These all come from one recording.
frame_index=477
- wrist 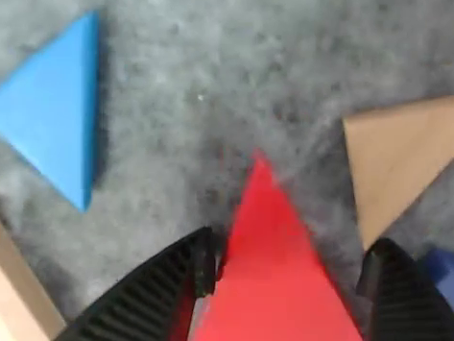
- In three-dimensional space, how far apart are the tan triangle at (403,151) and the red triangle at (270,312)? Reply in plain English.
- Straight-line distance, the tan triangle at (403,151) to the red triangle at (270,312): 6 cm.
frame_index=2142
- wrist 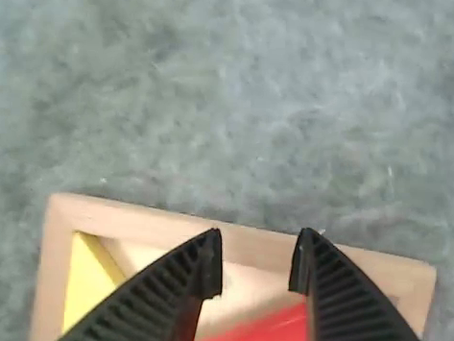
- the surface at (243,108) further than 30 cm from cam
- nope
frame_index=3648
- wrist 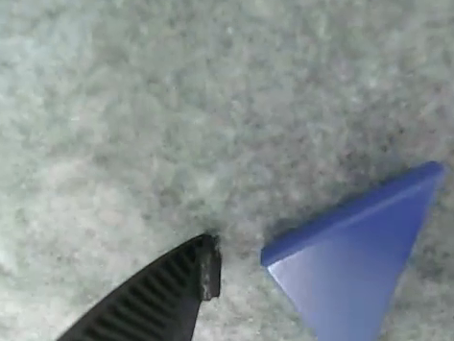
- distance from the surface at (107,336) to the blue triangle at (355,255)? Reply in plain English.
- The surface at (107,336) and the blue triangle at (355,255) sit about 6 cm from each other.
